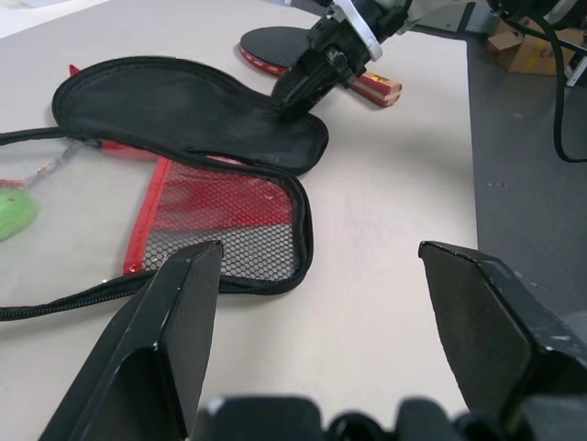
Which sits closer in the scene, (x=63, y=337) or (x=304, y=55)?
(x=63, y=337)

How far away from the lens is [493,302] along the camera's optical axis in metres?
0.07

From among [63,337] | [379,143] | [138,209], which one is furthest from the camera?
[379,143]

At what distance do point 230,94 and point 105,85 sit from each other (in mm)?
130

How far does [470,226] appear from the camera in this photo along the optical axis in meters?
0.31

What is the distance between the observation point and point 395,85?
441 mm

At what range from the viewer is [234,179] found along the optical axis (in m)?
0.29

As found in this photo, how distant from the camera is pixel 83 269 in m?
0.22

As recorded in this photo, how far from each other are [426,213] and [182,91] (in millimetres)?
285

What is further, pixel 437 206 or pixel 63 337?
pixel 437 206

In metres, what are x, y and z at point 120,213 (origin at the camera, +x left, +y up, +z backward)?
(0.123, 0.006, -0.255)

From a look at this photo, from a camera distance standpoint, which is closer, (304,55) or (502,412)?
(502,412)

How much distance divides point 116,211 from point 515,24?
1.180 feet

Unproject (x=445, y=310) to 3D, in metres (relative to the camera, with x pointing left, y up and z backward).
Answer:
(-0.037, -0.022, -0.089)

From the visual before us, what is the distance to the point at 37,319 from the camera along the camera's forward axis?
0.632 ft

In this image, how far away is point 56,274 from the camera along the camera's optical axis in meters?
0.22

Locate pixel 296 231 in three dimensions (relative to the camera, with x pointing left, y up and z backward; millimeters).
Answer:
(-2, -8, -261)

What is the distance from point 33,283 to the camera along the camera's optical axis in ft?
0.69

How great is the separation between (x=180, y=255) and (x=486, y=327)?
6.6 centimetres

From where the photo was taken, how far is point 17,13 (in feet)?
1.69

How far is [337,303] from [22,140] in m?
0.29

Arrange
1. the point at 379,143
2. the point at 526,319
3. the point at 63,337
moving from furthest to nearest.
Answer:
the point at 379,143 → the point at 63,337 → the point at 526,319

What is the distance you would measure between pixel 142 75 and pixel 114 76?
3.0cm
